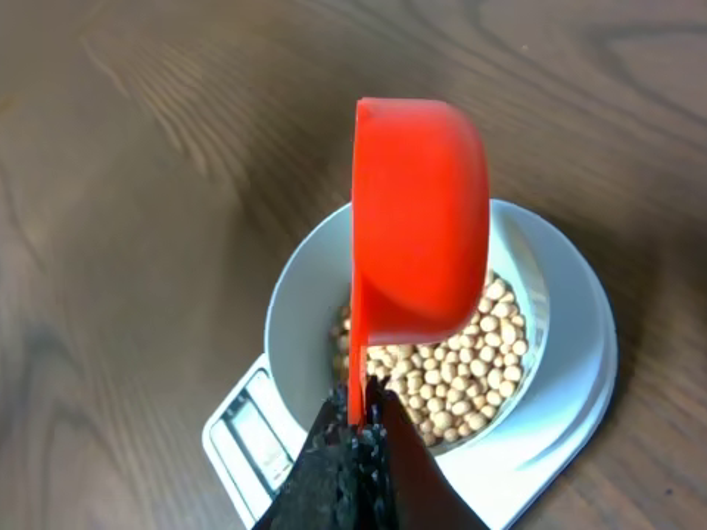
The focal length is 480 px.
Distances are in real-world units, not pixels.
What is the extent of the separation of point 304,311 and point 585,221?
0.161 m

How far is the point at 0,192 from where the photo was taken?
1.937 ft

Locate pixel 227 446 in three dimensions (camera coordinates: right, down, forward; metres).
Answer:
(-0.073, 0.105, 0.275)

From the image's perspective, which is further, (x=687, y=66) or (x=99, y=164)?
(x=99, y=164)

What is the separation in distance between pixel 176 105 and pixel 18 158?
0.905ft

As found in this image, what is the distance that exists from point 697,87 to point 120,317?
0.429 metres

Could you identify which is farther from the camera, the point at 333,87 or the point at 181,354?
the point at 333,87

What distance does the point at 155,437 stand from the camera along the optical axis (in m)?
0.320

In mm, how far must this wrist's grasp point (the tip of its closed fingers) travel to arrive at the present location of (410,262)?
37

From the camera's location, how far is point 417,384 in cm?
20.6

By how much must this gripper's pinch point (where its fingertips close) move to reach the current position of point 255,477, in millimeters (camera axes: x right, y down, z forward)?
(-52, 82, 165)

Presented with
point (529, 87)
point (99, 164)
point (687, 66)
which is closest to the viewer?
point (687, 66)

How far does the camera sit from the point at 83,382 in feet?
1.229

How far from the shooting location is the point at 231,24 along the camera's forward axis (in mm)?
528

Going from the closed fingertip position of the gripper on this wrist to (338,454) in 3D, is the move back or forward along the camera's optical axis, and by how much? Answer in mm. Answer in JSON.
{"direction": "back", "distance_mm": 21}

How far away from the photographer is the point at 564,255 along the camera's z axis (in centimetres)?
21.9

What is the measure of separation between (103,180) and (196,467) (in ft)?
1.107

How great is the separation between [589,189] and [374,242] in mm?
219

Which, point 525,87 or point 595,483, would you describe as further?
point 525,87

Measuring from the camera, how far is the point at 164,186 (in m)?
0.444

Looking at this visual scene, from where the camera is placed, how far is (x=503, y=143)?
30.7cm

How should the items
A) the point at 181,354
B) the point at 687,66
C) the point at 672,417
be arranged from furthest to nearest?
the point at 181,354 → the point at 687,66 → the point at 672,417

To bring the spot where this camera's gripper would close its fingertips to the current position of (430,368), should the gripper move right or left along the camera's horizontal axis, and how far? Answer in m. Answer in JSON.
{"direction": "right", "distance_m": 0.035}

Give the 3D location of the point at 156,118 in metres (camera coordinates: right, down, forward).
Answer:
(-0.210, -0.157, 0.505)

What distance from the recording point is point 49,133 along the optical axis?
0.606 m

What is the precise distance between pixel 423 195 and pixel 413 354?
0.129 m

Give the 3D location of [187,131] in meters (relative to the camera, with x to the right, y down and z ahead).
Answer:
(-0.164, -0.132, 0.468)
